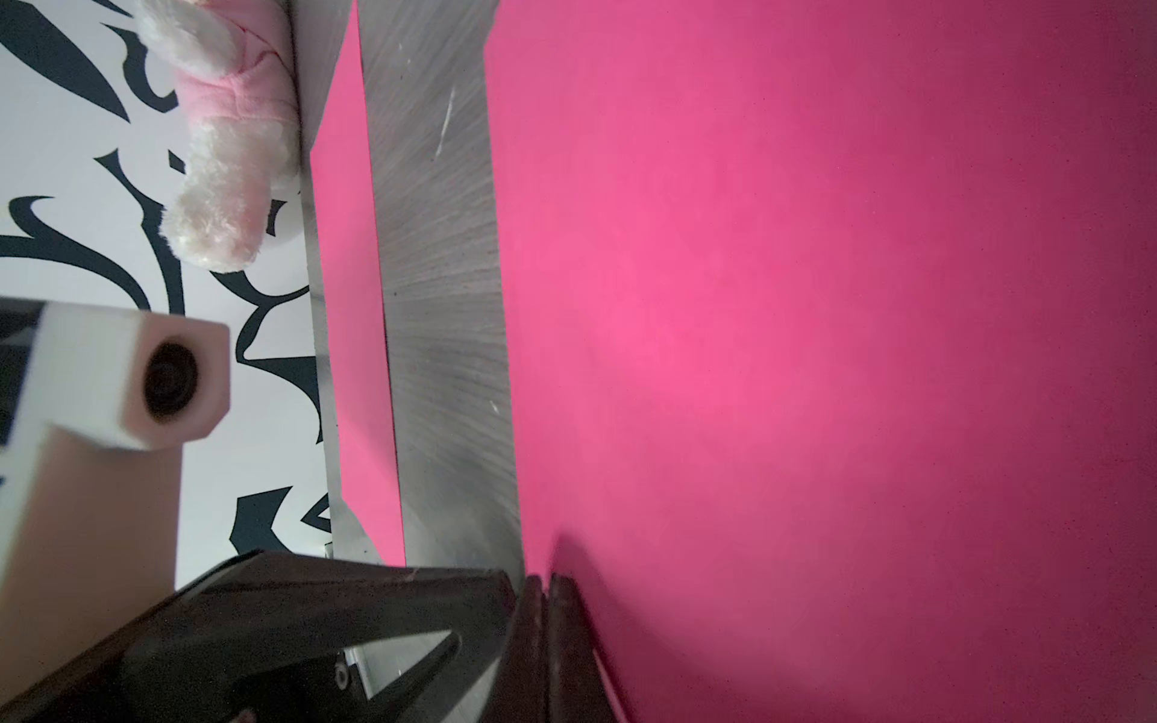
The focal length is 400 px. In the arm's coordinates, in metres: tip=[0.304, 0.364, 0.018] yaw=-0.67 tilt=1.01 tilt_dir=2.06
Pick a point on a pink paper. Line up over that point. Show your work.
Pink paper: pixel (829, 206)
Going straight down, the gripper lands at: (567, 593)
Gap right in the image ≈ 0.049 m
Gap up in the image ≈ 0.073 m
Image right, in the arm's axes = (cos(yaw), sin(yaw)) = (cos(-0.67), sin(-0.67)) = (0.784, -0.621)
Image up, in the arm's axes = (-sin(yaw), cos(yaw)) = (0.621, 0.784)
Move = gap right × image right + gap up × image up = 0.049 × (0.784, -0.621) + 0.073 × (0.621, 0.784) = (0.084, 0.027) m
Goal = tip + move = (0.304, 0.364) + (0.084, 0.027) = (0.388, 0.391) m
Distance to move = √(0.084² + 0.027²) = 0.088 m
Lined up before moving (within 0.02 m)? 0.088 ≥ 0.02, so no
